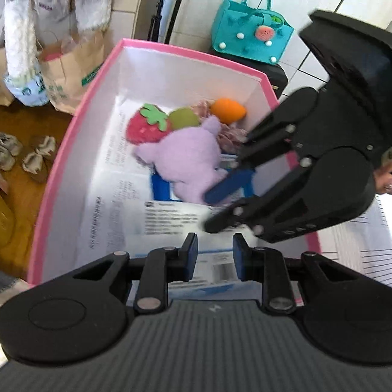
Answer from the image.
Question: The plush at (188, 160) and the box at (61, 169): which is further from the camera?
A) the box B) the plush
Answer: B)

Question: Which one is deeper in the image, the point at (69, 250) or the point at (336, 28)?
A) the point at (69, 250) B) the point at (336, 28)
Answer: A)

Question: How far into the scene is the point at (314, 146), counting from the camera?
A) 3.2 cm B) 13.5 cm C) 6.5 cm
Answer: B)

